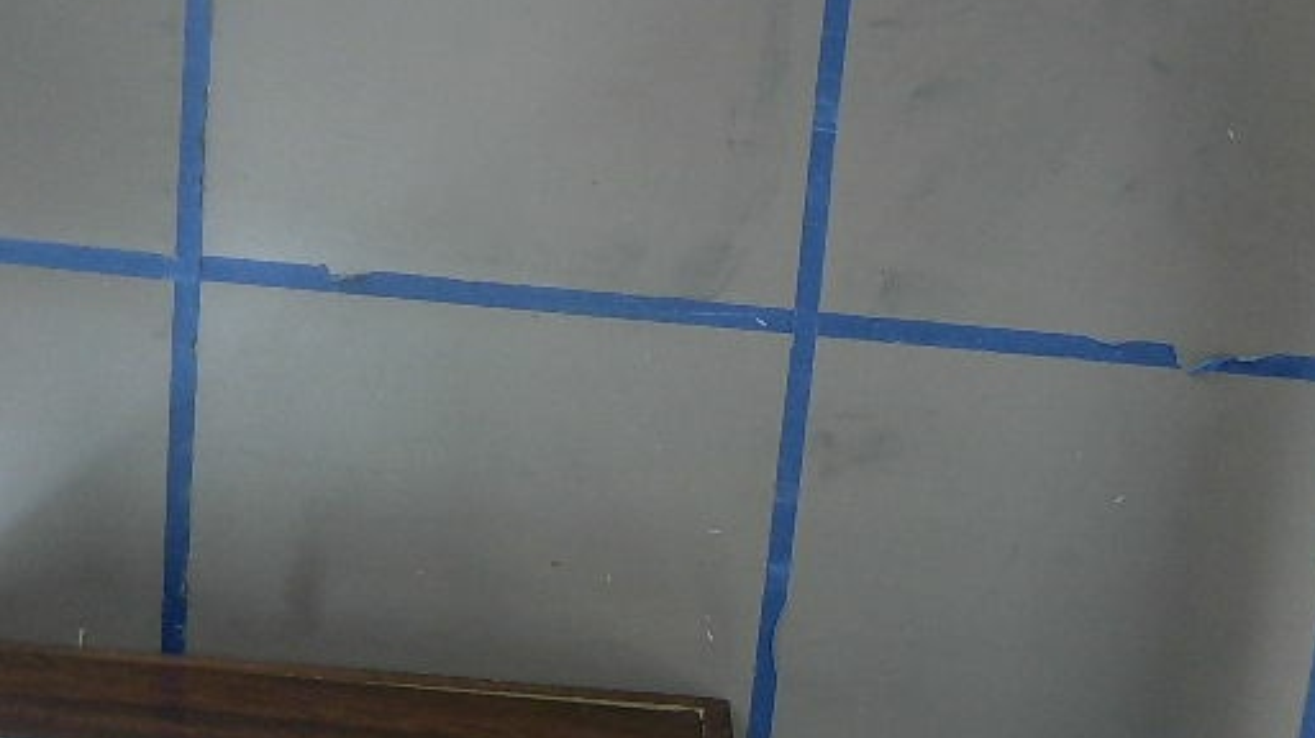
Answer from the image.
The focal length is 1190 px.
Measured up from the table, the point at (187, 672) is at 2 centimetres.
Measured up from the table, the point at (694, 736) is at 4 centimetres.
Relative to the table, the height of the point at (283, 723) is 5 centimetres.
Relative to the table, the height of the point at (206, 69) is 0 centimetres.
